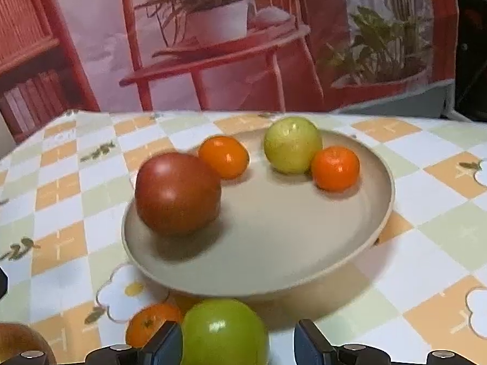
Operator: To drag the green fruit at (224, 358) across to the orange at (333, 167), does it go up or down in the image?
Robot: up
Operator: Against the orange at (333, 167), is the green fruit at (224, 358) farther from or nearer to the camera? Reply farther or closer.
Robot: closer
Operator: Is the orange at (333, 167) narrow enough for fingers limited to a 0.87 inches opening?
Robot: no
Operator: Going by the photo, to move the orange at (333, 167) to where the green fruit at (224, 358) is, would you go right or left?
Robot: left
